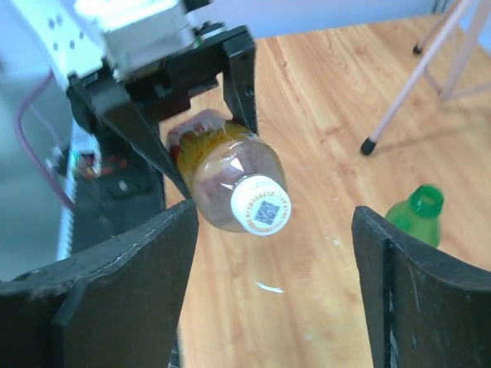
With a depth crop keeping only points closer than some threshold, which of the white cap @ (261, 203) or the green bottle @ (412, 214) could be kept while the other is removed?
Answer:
the white cap
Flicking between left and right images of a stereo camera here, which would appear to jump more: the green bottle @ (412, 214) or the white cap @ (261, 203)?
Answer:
the white cap
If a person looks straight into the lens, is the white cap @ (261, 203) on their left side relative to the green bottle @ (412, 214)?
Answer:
no
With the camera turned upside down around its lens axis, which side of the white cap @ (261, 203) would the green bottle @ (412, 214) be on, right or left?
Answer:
left
